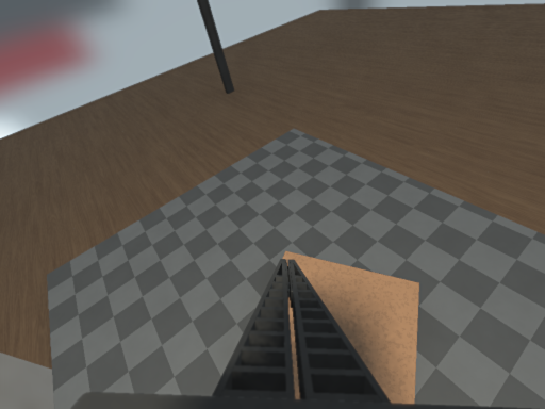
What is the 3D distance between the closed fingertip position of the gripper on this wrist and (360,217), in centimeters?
34.4

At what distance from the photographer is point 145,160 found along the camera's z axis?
2.102 m

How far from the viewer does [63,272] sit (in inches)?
20.44

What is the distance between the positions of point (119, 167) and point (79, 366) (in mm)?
2046

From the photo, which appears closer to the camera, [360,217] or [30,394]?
[360,217]

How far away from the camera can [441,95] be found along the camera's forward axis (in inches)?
75.76

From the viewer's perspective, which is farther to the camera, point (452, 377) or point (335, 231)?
point (335, 231)

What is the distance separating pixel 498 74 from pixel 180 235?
265.5 cm

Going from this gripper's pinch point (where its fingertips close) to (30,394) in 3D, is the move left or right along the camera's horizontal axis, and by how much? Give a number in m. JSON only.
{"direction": "left", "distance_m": 0.534}

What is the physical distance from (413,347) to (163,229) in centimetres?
48.6

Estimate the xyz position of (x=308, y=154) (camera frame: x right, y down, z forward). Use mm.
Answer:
(89, -124, 641)

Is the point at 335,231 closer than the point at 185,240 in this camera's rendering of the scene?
Yes

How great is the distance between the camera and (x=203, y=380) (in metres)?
0.333

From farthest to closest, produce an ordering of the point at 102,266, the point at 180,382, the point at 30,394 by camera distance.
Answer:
the point at 30,394 → the point at 102,266 → the point at 180,382

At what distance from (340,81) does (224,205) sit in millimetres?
2359

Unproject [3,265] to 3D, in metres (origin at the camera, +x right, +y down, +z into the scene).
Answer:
(-1.597, 0.364, 1.520)

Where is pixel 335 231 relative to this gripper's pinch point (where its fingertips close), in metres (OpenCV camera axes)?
(0.105, 0.010, 0.297)

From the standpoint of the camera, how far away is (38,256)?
1.520 m

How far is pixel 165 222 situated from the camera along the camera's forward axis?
0.567m

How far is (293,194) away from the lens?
550mm

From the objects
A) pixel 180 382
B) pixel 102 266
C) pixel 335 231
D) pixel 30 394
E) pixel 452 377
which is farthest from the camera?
pixel 30 394

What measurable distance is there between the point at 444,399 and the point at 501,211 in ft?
3.961

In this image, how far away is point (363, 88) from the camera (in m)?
2.252

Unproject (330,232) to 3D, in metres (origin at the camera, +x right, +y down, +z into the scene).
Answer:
(0.104, 0.051, 0.460)

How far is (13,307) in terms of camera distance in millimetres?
1284

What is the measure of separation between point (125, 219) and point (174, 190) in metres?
0.347
